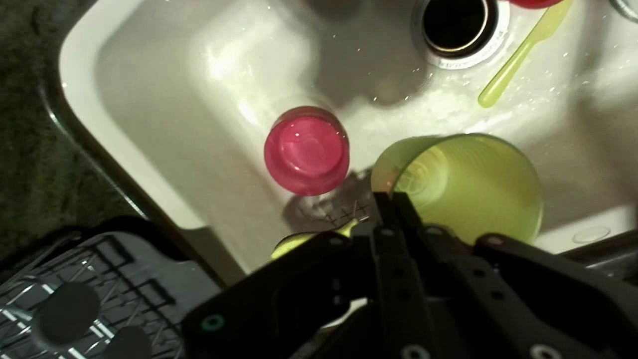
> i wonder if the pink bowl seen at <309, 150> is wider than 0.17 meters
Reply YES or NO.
NO
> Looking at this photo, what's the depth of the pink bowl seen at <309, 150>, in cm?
54.4 centimeters
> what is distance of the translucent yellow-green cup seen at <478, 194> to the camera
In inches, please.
8.8 inches
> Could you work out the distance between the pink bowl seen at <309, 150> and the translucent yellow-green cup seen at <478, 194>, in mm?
344 millimeters
